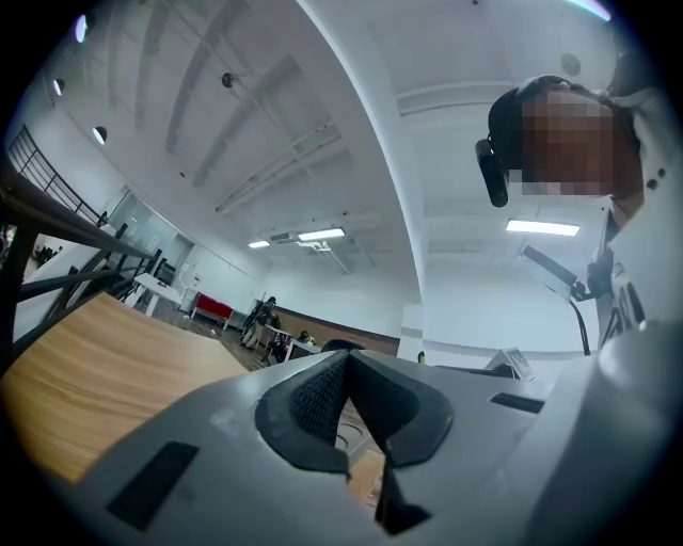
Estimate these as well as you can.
> The point at (324, 164) or the point at (375, 187): which one is nearer the camera? Return JSON.
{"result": "point at (375, 187)"}
> From the camera, how far is the point at (220, 167) in meters? Return JSON.
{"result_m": 2.86}
> Which one's further back, the point at (409, 195) or the point at (439, 295)? Return JSON.
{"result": "point at (439, 295)"}
